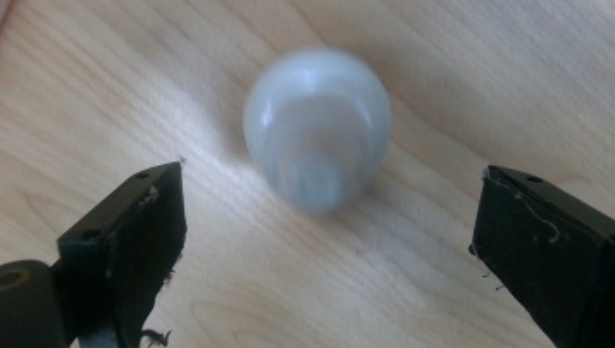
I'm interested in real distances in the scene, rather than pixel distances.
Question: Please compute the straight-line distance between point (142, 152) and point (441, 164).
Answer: about 4 in

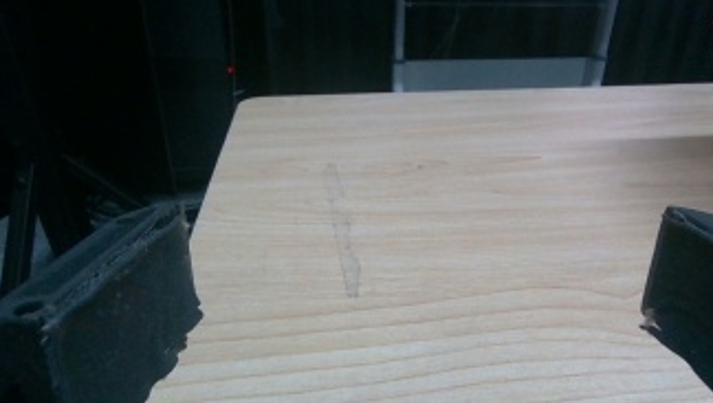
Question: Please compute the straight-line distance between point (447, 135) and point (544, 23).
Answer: about 40 in

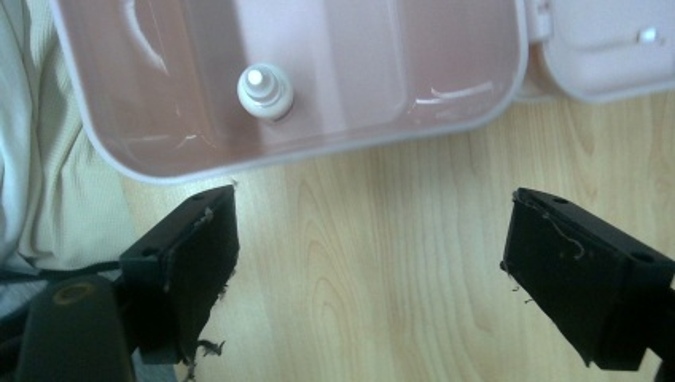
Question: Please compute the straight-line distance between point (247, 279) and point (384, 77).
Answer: about 7 in

